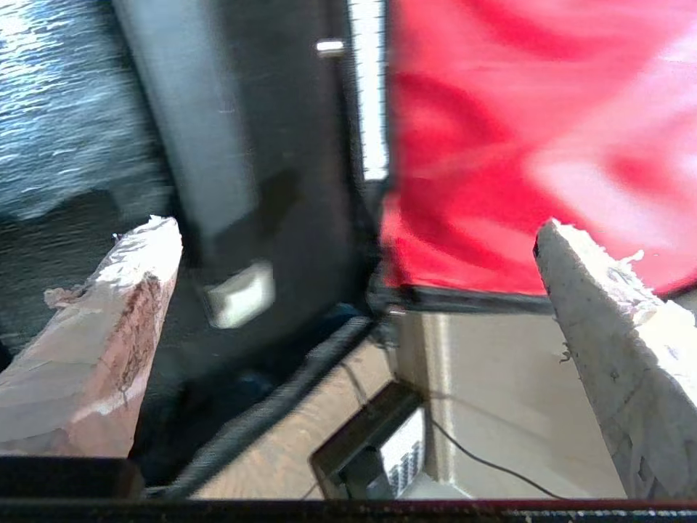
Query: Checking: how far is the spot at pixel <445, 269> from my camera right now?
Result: 10.5 in
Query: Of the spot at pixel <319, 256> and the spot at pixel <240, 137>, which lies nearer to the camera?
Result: The spot at pixel <240, 137>
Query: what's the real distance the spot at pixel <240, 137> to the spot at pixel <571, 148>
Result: 6.1 in
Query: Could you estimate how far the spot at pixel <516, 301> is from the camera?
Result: 10.3 in
